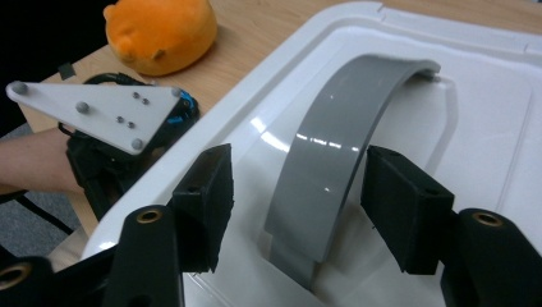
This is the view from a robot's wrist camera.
<question>Find the distance between the point at (164, 28) and the camera. Report lengths in centimetres. Tell me briefly.</question>
<answer>Its depth is about 34.6 cm.</answer>
<question>Find the distance between the point at (90, 156) and the camera. Report lengths in centimetres. Tell me briefly.</question>
<answer>Its depth is about 20.1 cm.</answer>
<question>Find the distance between the point at (432, 204) and the camera. Report lengths in centimetres. Tell me briefly.</question>
<answer>Its depth is about 6.8 cm.</answer>
<question>Find the distance between the point at (142, 50) and the camera. Report lengths in centimetres. Tell me briefly.</question>
<answer>Its depth is about 35.5 cm.</answer>
